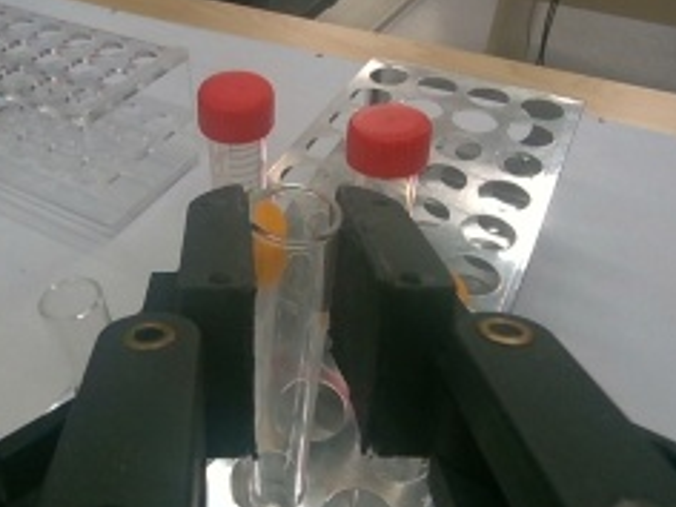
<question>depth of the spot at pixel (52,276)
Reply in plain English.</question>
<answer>11.5 inches, roughly.</answer>
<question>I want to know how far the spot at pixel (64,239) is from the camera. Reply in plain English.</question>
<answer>That's 12.4 inches.</answer>
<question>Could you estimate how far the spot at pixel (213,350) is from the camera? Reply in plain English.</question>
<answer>It's roughly 3.1 inches from the lens.</answer>
